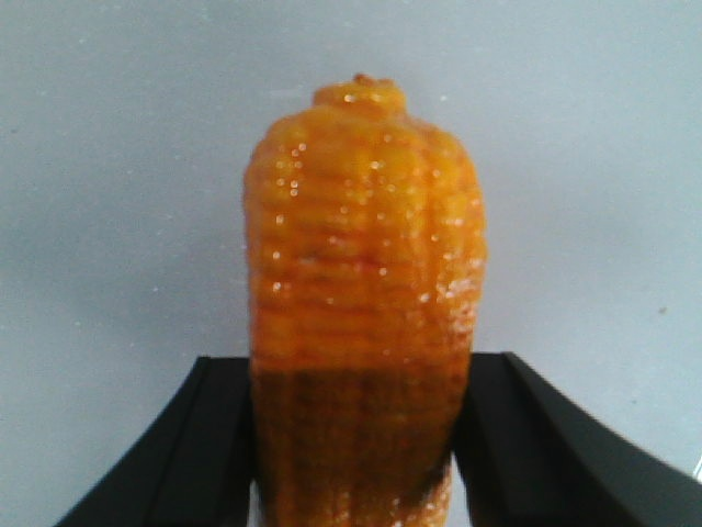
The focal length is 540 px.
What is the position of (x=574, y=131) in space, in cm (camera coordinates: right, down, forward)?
(5.1, -2.7, 12.2)

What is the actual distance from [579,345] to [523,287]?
0.068 feet

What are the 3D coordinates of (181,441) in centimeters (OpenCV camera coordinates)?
(-2.6, 2.9, 8.4)

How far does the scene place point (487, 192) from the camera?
4.90 inches

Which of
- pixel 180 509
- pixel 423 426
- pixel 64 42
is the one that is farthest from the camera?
pixel 64 42

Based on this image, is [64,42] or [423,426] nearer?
[423,426]

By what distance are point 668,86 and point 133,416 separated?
147mm

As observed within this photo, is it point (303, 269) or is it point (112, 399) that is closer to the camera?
point (303, 269)

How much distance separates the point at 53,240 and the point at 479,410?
101mm

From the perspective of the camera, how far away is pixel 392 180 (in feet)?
0.276

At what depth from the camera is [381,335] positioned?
0.285 ft

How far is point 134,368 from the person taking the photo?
5.25 inches

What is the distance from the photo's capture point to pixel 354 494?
0.092 meters

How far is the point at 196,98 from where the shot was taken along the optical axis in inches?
4.70

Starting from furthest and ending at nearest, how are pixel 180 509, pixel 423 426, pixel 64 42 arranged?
pixel 64 42
pixel 423 426
pixel 180 509

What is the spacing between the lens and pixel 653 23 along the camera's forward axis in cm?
11.7

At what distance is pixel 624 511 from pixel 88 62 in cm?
12.6

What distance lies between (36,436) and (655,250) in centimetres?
15.8

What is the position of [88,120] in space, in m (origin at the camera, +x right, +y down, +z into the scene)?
(-0.057, -0.029, 0.120)

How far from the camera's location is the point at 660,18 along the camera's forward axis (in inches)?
4.58

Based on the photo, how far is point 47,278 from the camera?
128 mm

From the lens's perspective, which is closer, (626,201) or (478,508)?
(478,508)

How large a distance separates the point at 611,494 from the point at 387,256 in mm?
43
